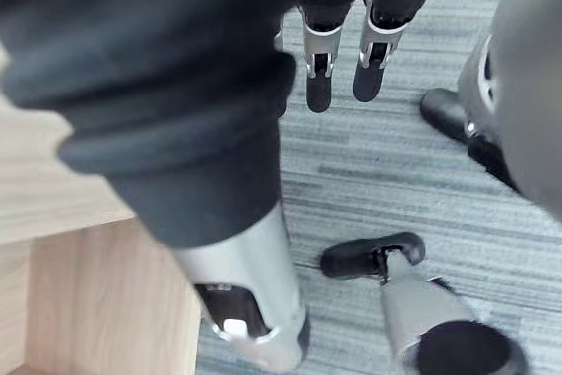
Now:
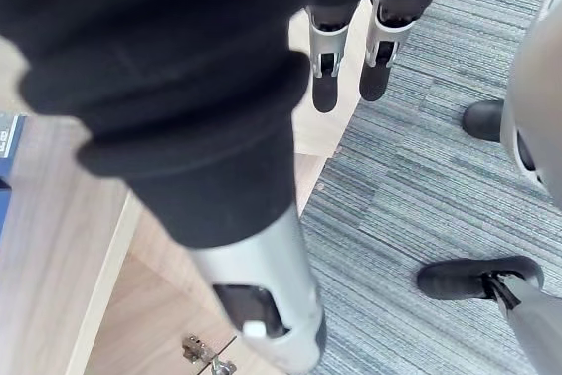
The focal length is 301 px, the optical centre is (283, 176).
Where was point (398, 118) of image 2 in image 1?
hidden
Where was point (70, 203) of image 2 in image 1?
out of view
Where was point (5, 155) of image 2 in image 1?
out of view
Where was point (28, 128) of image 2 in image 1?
out of view
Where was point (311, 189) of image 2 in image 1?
hidden
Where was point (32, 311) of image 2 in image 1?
out of view
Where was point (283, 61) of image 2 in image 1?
on the gripper
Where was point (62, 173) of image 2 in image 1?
out of view
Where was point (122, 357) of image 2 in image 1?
out of view
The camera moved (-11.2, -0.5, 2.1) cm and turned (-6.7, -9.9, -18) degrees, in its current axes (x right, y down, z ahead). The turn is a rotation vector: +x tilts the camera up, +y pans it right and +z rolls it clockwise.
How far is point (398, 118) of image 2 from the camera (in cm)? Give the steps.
Match in image 1: hidden, so can't triangulate
Depth by eye ≈ 56.9 cm
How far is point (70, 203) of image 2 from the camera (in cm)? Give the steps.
Match in image 1: out of view, so can't triangulate
Depth by eye ≈ 21.8 cm
